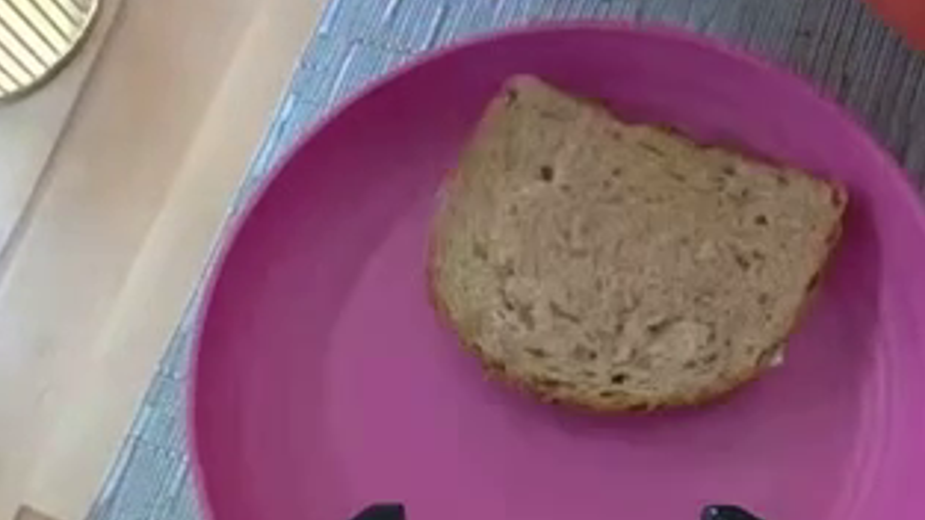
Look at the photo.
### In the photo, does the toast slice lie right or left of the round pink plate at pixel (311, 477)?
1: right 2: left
1

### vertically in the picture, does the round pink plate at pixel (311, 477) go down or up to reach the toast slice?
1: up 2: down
1

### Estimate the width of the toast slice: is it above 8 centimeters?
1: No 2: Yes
2

